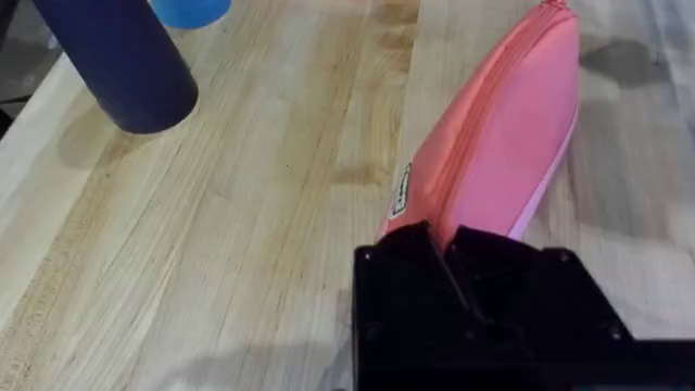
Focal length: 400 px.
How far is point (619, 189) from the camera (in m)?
0.30
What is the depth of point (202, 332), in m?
0.25
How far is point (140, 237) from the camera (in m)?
0.28
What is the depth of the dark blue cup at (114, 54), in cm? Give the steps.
Physical size ≈ 6.7 cm
Edge pixels: (81, 77), (161, 24)
Size in the image = √((161 - 81)² + (77 - 24)²) = 96 px
Depth = focal length · physical size / size in the image = 400 · 6.7 / 96 = 27.9 cm
